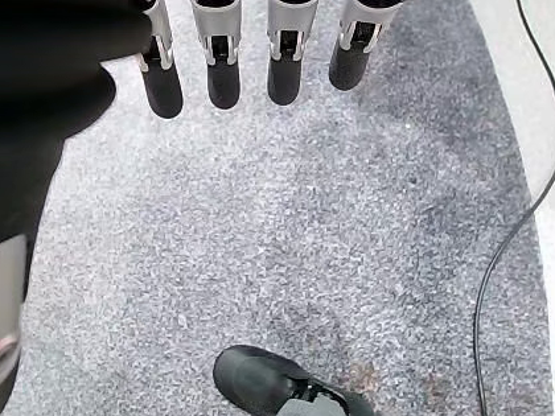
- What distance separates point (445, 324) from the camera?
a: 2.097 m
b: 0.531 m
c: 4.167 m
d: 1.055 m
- b
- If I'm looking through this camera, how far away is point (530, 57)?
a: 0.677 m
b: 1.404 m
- a
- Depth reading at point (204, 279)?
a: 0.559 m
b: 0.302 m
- a
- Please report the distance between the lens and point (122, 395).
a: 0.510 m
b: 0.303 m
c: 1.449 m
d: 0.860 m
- a
